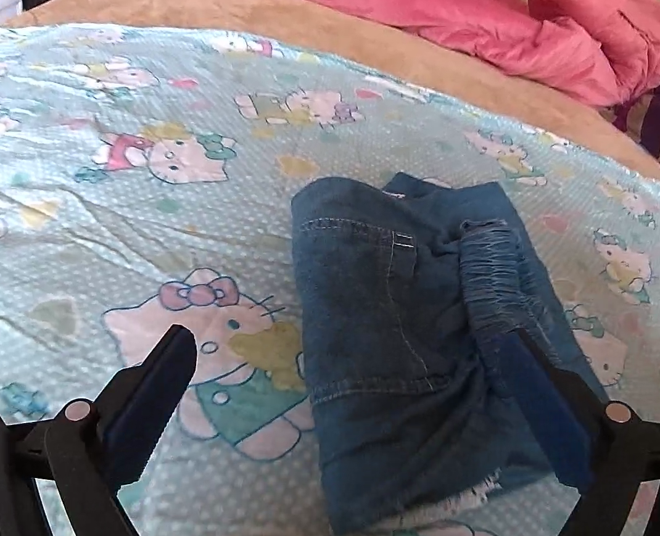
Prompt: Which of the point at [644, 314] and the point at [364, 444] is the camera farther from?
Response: The point at [644, 314]

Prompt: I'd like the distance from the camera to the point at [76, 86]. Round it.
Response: 0.31m

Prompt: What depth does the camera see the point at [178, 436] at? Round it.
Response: 0.16m

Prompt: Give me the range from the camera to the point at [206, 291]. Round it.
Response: 0.21m

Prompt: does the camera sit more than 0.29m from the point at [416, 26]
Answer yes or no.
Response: Yes

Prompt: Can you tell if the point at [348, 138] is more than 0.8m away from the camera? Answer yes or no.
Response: No

